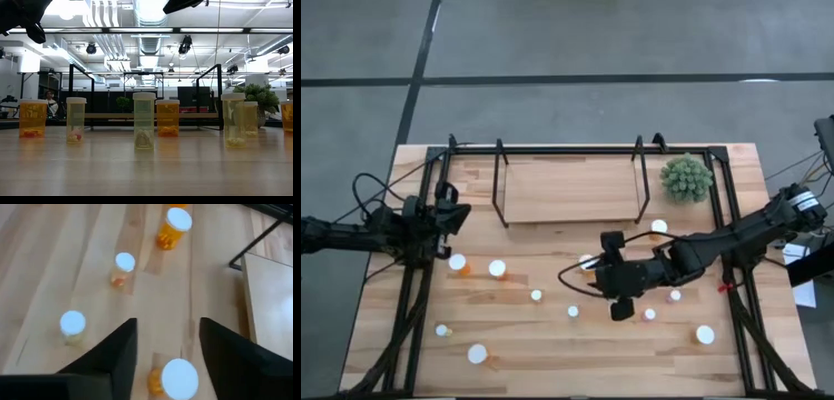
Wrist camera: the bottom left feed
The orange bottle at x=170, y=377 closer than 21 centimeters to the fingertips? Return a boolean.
true
